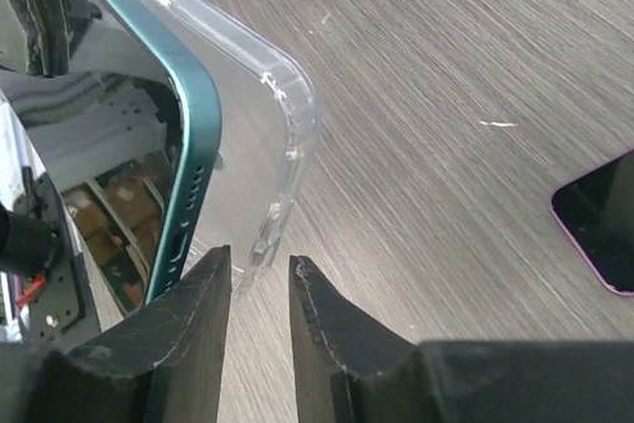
The forward offset of the dark purple phone @ (623, 233) from the gripper's fingertips along the gripper's pointing direction is 8 cm.
The dark purple phone @ (623, 233) lies to the gripper's right.
